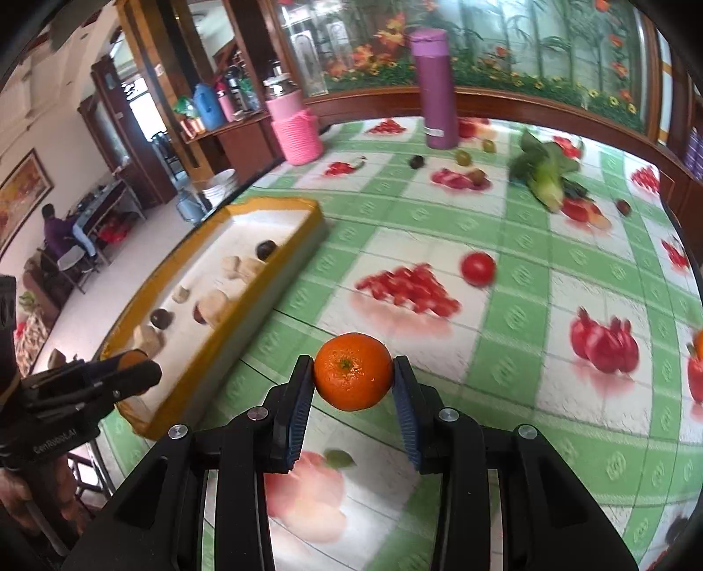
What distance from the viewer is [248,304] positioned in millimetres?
220

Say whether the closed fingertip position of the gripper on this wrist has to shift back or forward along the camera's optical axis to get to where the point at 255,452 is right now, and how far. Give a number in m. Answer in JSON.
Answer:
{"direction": "back", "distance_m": 0.070}

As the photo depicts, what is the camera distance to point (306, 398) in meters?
0.095

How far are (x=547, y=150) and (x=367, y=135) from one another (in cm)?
37.7

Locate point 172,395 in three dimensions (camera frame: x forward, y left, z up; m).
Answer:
(0.161, 0.133, -0.077)

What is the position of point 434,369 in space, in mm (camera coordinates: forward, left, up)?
(186, -63, -56)

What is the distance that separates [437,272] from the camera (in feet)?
0.786

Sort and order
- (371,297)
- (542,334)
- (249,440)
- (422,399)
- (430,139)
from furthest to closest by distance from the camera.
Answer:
(430,139) → (371,297) → (542,334) → (422,399) → (249,440)

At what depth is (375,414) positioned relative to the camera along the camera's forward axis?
6.89 inches

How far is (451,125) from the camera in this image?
367 mm

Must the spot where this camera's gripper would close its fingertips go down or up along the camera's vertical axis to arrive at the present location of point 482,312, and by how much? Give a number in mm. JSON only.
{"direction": "up", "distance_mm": 20}

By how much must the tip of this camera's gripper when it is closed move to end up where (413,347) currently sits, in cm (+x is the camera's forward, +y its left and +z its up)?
(7.2, -4.8, -0.5)

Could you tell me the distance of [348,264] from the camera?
27.2 centimetres

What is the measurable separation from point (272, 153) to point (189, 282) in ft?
4.340

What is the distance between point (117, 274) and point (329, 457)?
3.184 metres

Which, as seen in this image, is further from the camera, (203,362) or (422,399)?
(203,362)

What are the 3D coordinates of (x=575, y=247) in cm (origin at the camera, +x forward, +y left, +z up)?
(21.7, -24.9, 5.0)

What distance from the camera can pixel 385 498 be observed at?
136 millimetres

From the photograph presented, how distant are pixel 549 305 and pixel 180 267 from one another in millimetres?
435

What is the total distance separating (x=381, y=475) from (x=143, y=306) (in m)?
0.339

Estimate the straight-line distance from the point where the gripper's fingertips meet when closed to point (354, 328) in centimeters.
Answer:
9.5

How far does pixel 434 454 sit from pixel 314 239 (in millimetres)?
260

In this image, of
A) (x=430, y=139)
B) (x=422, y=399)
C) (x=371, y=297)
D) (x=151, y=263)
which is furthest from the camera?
(x=151, y=263)

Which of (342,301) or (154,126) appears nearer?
(342,301)

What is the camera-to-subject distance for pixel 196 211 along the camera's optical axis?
2102 millimetres

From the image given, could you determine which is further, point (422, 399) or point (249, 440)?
point (422, 399)

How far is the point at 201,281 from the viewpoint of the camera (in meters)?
0.315
